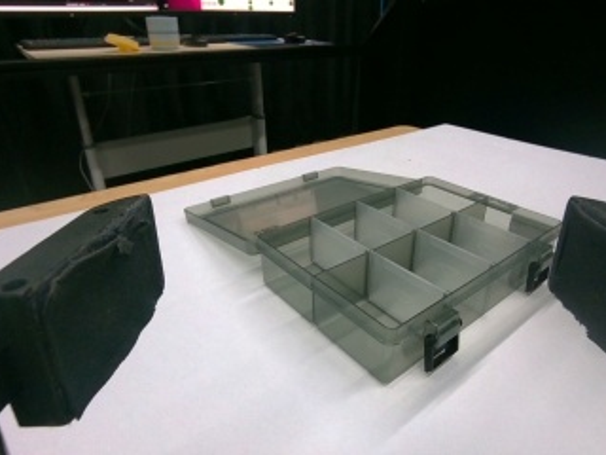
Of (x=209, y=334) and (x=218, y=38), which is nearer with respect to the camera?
(x=209, y=334)

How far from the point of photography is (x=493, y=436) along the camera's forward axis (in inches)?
7.58

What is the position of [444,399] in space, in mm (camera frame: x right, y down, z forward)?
(75, 91, 213)

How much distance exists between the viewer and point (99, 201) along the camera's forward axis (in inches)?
19.57

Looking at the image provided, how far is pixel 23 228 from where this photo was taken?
15.89 inches

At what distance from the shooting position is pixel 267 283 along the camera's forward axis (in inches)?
12.02

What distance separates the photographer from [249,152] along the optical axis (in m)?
2.070

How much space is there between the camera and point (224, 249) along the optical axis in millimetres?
361

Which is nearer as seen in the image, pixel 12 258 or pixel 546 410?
pixel 546 410

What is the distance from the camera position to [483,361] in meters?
0.236

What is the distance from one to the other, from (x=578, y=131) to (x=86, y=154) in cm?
160.4

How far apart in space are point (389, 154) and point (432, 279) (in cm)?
36.2

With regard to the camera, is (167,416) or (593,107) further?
(593,107)

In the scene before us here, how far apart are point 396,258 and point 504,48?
940mm

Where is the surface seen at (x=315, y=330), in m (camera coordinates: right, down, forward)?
(0.008, 0.066, 0.264)

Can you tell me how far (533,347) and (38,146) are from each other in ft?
6.574

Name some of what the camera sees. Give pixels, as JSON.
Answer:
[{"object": "box", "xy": [391, 256]}]

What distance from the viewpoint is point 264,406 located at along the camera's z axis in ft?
0.704
